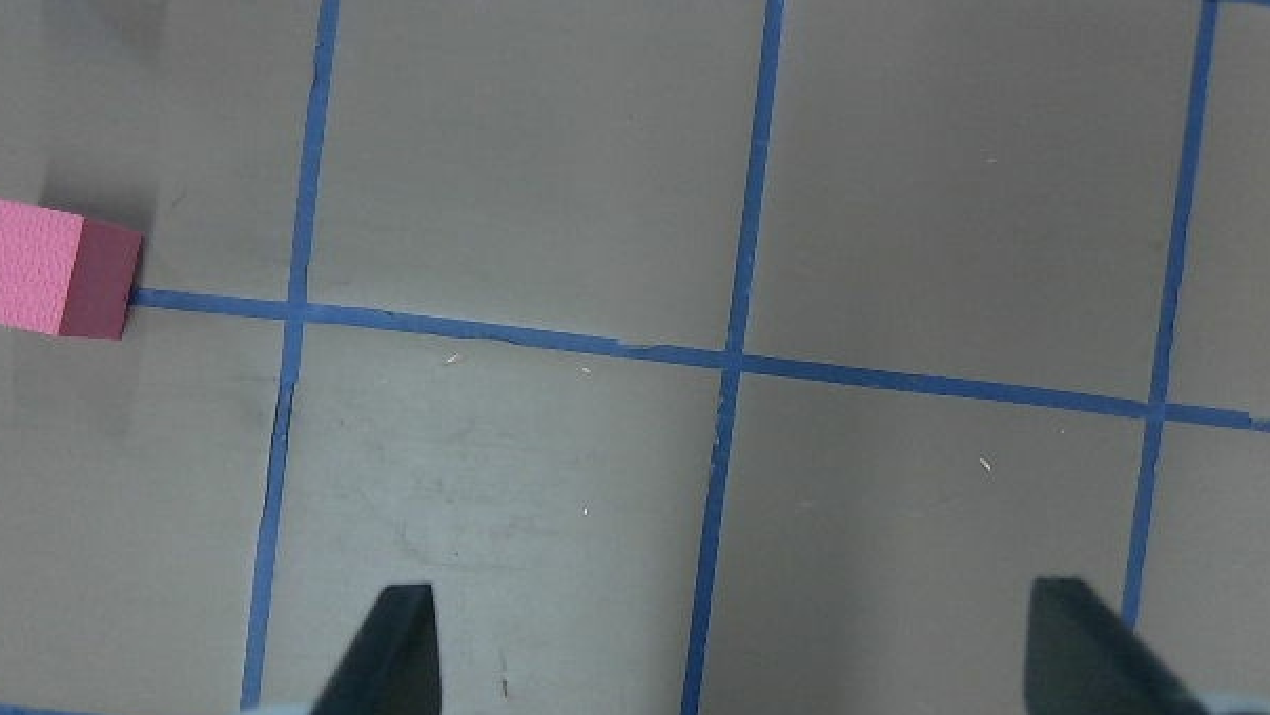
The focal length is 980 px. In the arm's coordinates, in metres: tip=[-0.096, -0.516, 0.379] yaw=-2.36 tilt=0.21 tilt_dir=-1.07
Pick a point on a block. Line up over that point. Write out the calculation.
Block: pixel (51, 272)
Where the gripper would land: (657, 431)
Error right in the picture ≈ -0.292 m
Error up in the picture ≈ 0.084 m
Picture right, in the arm's axes = (cos(yaw), sin(yaw)) = (cos(-2.36), sin(-2.36)) = (-0.710, -0.704)
Picture up, in the arm's axes = (-sin(yaw), cos(yaw)) = (0.704, -0.710)
Move = error right × picture right + error up × picture up = -0.292 × (-0.710, -0.704) + 0.084 × (0.704, -0.710) = (0.266, 0.146) m
Goal = tip + move = (-0.096, -0.516) + (0.266, 0.146) = (0.170, -0.370) m
Length of the move = √(0.266² + 0.146²) = 0.303 m
Lined up to begin with (within 0.02 m)? 0.303 ≥ 0.02, so no
